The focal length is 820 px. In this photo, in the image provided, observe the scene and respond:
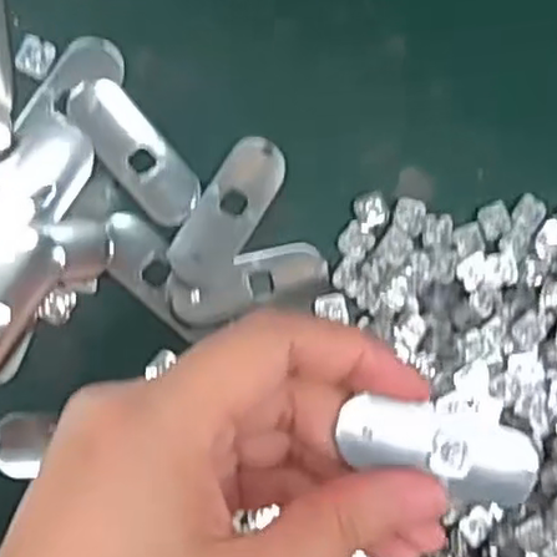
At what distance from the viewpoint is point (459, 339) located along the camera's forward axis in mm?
274

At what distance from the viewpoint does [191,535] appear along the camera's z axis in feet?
0.550

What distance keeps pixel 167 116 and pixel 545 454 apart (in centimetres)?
16.5

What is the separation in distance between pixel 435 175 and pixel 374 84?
36 millimetres

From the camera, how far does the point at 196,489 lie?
0.168m

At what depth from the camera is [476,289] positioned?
0.905 ft

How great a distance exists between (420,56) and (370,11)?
0.022 m

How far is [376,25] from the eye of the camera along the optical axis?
27.2 centimetres

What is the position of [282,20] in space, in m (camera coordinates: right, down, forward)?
(0.001, -0.082, 0.265)

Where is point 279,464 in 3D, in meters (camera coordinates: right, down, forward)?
(0.000, 0.048, 0.210)

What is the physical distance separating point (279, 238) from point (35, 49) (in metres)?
0.094

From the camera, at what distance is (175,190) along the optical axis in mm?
254

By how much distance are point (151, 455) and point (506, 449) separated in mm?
149

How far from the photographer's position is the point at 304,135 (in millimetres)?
265

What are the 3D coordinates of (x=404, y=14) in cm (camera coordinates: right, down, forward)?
(4.0, -8.6, 27.4)

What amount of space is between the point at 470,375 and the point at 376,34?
115 millimetres

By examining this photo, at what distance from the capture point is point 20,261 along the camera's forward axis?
0.790ft

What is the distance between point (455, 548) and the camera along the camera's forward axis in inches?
10.62
